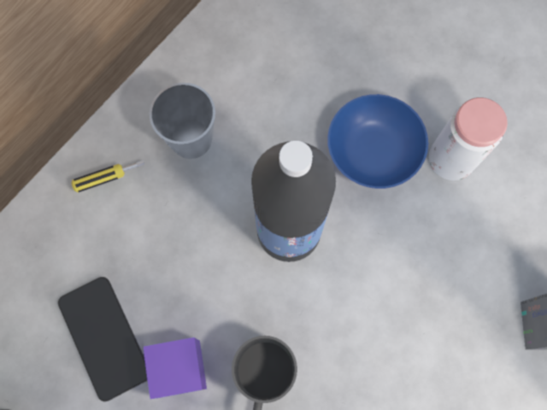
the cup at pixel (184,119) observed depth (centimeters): 94
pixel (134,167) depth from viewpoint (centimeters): 92
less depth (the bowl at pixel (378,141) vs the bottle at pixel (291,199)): bottle
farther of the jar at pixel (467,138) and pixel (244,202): pixel (244,202)
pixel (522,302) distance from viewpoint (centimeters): 88
